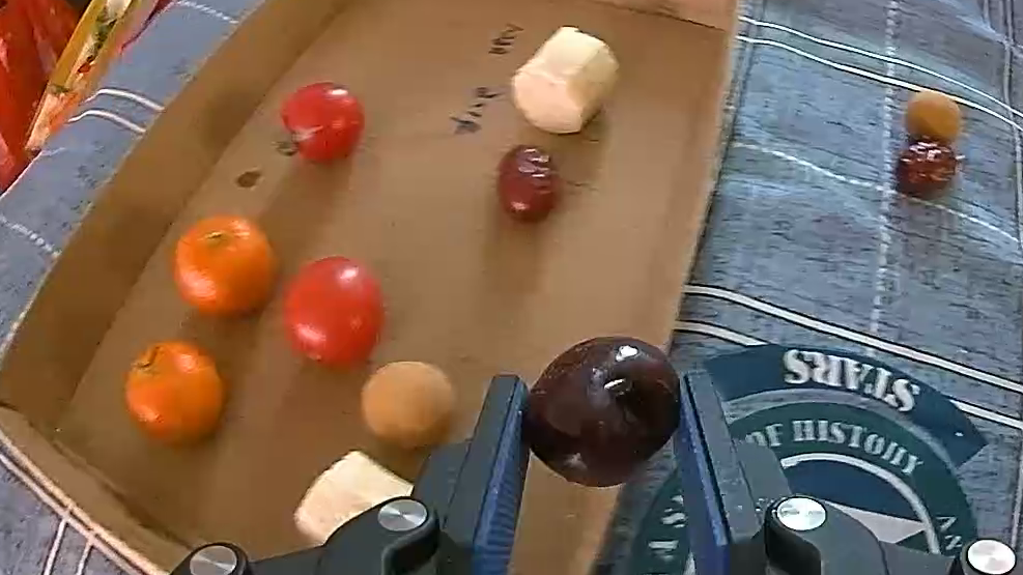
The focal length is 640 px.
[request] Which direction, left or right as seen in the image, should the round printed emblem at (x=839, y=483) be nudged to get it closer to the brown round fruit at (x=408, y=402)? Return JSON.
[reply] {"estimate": "left"}
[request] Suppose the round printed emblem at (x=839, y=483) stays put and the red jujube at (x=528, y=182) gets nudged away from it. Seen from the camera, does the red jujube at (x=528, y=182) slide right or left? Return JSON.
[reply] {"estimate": "left"}
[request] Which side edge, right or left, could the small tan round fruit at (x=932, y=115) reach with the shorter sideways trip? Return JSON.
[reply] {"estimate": "right"}
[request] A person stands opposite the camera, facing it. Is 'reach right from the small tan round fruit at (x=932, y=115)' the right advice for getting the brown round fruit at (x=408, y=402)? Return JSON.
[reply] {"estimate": "yes"}
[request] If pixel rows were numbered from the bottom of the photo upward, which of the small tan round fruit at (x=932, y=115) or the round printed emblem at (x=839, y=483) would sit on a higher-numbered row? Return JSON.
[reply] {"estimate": "the small tan round fruit"}
